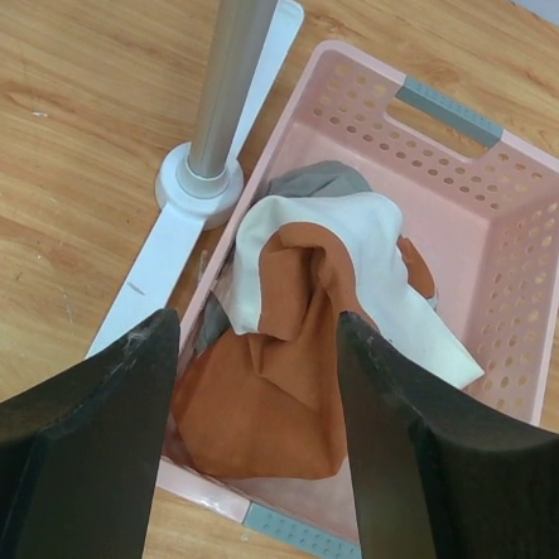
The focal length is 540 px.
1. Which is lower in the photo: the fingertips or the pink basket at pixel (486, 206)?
the fingertips
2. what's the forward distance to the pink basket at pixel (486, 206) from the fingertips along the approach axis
roughly 0.232 m
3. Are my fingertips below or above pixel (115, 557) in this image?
above
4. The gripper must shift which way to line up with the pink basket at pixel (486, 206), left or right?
right
